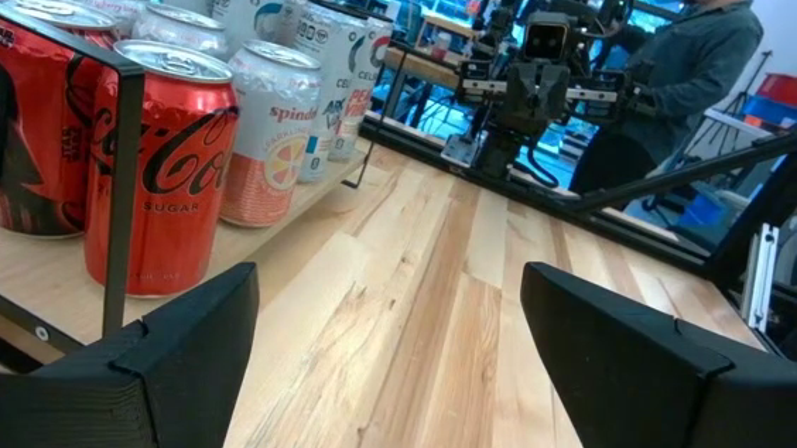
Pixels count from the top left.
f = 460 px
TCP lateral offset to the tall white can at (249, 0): Left 9 centimetres.
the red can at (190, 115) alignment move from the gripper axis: Left 8 centimetres; up 2 centimetres.
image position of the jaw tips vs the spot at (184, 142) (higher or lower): Lower.
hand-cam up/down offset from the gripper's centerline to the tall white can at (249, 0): Up 8 centimetres.
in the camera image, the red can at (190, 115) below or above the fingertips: Above.
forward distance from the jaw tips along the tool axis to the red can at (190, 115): 10 centimetres.
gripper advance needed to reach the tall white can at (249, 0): 31 centimetres.
